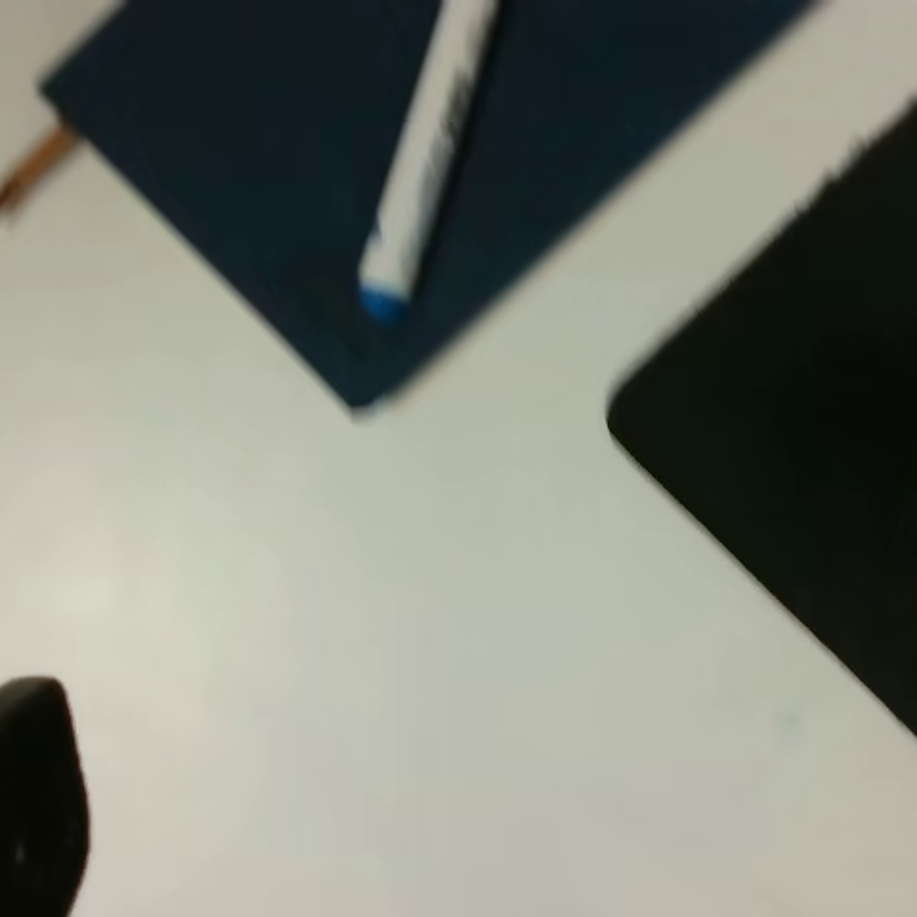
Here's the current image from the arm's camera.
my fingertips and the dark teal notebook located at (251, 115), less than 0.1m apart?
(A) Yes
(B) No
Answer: B
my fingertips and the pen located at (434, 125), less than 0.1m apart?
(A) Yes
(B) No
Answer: B
